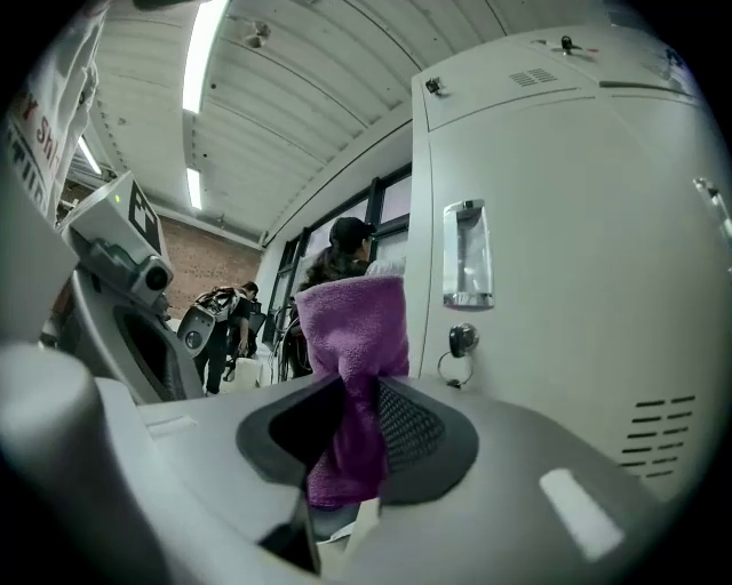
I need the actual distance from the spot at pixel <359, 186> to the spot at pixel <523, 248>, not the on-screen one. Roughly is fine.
7 ft
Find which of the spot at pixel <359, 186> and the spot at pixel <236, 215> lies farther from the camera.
The spot at pixel <236, 215>
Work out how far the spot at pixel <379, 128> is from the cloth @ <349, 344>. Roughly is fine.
7 ft
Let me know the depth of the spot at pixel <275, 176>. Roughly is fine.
7 ft
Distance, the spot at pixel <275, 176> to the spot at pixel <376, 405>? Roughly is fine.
10 ft
